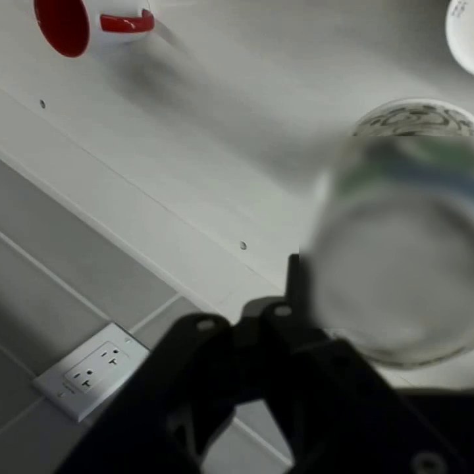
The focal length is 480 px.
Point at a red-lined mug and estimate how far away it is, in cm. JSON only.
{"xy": [81, 24], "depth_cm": 57.0}
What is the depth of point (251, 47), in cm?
57.8
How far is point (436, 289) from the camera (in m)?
0.150
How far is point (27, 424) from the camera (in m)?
0.494
